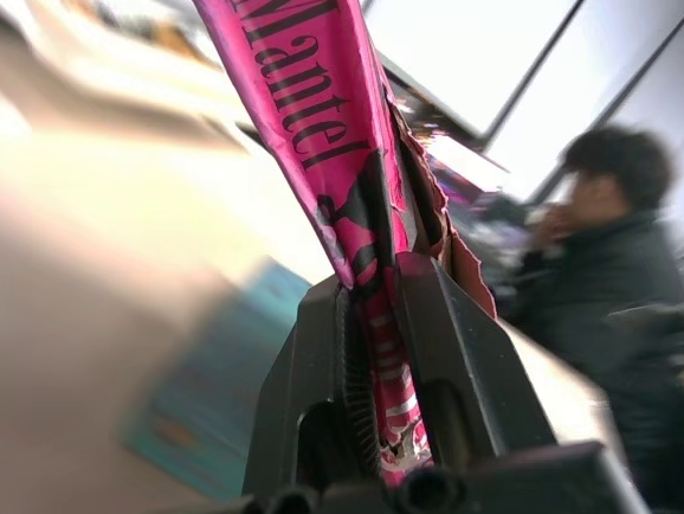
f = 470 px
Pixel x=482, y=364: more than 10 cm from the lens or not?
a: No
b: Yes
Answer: a: No
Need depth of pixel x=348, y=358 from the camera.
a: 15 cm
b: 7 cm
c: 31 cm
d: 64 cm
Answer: b: 7 cm
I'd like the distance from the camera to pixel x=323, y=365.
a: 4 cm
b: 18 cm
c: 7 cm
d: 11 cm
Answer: c: 7 cm
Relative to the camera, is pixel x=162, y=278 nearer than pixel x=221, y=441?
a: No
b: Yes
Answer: a: No
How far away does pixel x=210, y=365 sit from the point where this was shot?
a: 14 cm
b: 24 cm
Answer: b: 24 cm
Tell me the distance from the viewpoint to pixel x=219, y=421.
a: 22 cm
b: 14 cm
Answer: a: 22 cm
